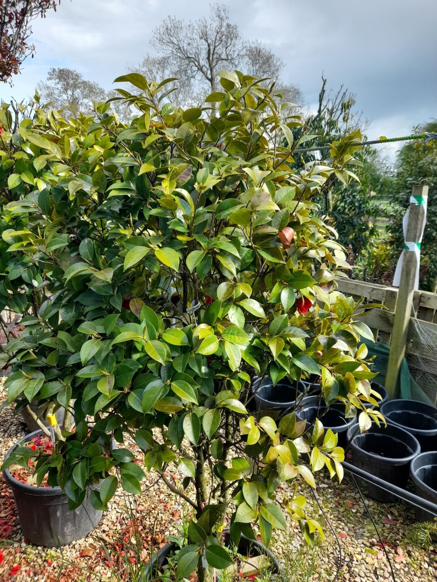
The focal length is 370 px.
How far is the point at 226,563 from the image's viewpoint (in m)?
1.01

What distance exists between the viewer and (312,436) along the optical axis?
109 cm

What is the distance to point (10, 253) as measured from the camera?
1.59 metres

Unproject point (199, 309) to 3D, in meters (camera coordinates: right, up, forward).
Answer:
(-0.06, -0.06, 1.24)

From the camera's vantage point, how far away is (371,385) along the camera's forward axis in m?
3.28

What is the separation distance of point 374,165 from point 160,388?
5923 mm

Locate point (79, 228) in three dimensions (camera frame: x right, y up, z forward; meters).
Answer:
(-0.46, 0.21, 1.22)

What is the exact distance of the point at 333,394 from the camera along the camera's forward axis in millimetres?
1033

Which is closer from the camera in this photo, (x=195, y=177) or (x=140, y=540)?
(x=195, y=177)

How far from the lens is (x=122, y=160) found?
3.32ft

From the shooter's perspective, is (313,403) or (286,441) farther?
(313,403)

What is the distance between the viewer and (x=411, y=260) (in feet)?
9.89

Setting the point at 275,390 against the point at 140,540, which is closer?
the point at 140,540

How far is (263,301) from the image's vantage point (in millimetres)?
1175

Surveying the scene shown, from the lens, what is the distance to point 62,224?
119cm

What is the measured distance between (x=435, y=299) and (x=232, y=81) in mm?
2582

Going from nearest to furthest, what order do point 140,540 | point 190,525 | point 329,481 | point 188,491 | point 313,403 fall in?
point 190,525
point 140,540
point 188,491
point 329,481
point 313,403

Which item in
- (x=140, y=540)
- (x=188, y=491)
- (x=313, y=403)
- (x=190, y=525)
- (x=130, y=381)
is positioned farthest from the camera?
(x=313, y=403)

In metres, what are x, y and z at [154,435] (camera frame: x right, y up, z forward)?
(-0.50, -1.14, 2.90)

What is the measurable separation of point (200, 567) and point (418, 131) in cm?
531

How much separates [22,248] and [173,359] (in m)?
0.60

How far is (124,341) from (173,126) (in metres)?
0.68

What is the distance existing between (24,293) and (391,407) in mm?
2771
